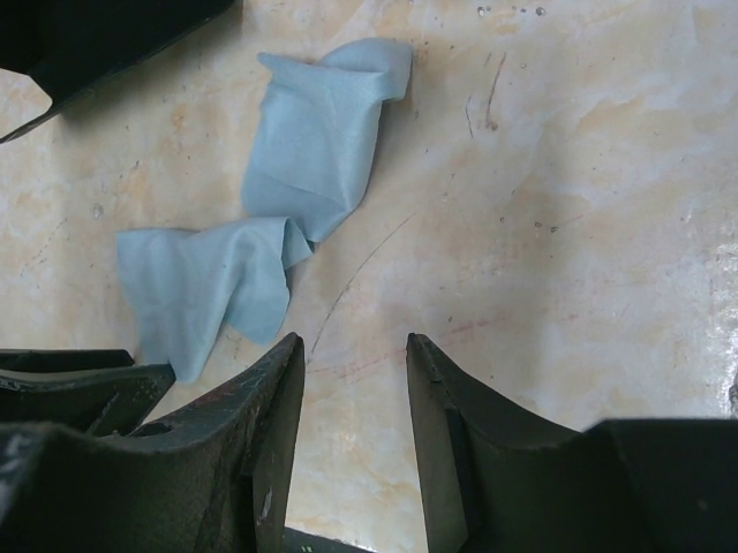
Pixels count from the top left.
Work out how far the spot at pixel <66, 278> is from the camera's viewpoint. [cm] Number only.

28.9

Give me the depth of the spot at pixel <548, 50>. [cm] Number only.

15.5

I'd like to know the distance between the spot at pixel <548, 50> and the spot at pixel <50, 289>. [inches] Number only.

12.6

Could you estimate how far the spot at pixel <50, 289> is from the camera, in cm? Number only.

29.7

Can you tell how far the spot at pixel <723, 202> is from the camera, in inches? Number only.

5.4

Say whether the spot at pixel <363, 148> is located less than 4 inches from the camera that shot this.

nope

